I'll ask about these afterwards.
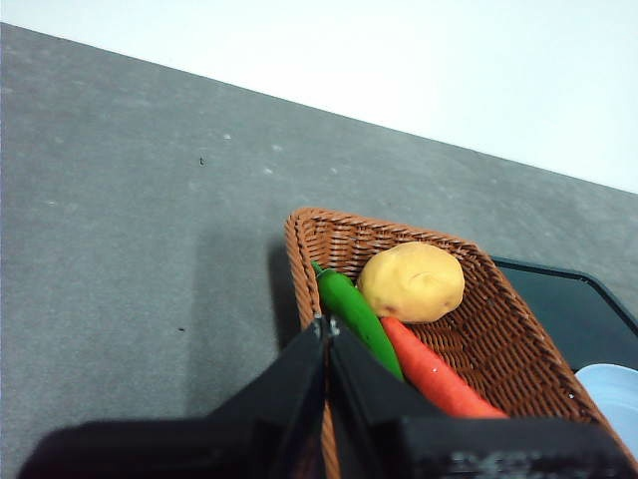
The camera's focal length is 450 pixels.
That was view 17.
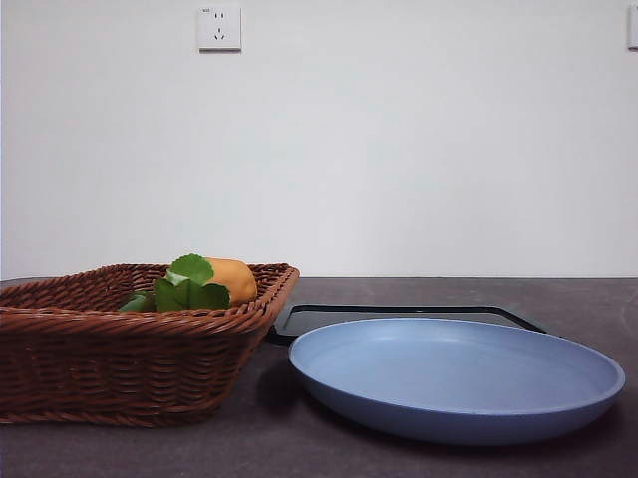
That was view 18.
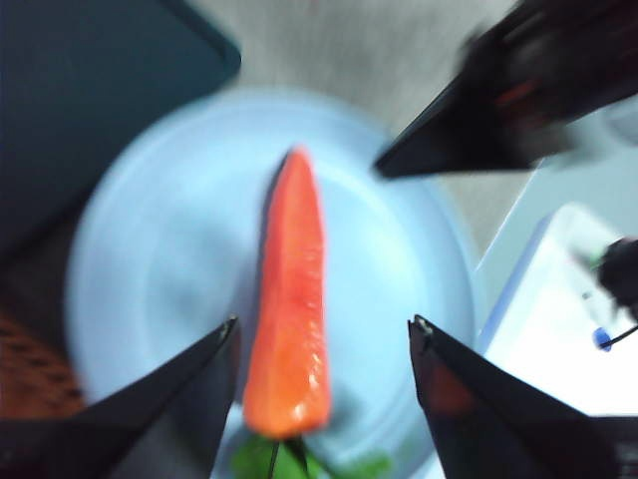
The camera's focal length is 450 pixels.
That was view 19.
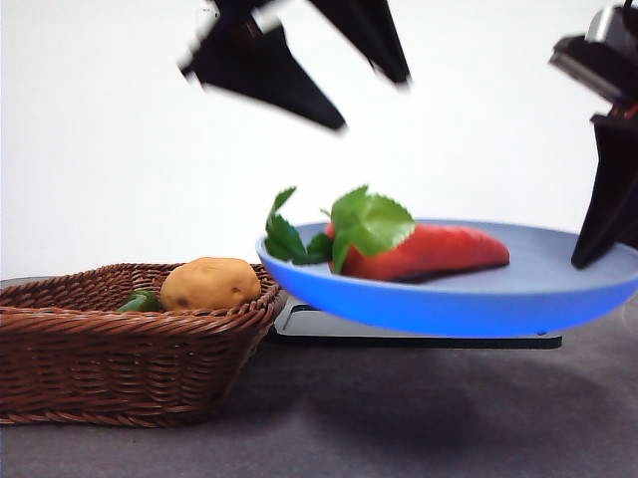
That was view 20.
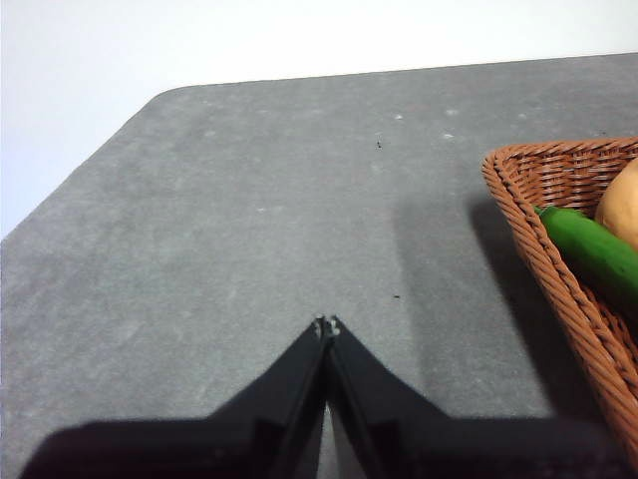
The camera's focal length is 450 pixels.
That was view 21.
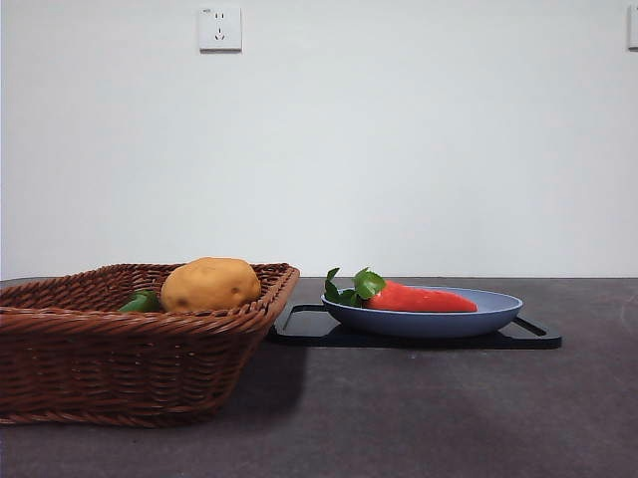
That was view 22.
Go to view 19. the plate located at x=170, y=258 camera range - 0.233m.
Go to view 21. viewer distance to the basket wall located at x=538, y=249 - 0.233m.
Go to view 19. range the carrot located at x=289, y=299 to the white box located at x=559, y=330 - 0.246m.
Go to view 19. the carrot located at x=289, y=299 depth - 0.217m.
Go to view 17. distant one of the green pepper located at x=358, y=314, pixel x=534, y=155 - Pixel x=534, y=155.
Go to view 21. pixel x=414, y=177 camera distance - 0.438m.
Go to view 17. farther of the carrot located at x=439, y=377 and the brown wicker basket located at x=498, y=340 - The brown wicker basket.
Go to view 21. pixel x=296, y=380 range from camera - 0.092m.
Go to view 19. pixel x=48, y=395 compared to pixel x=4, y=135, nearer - Pixel x=48, y=395.
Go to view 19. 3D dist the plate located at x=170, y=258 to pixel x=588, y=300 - 0.330m.
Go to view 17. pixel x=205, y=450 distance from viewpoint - 0.052m.
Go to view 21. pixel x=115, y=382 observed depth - 0.266m.
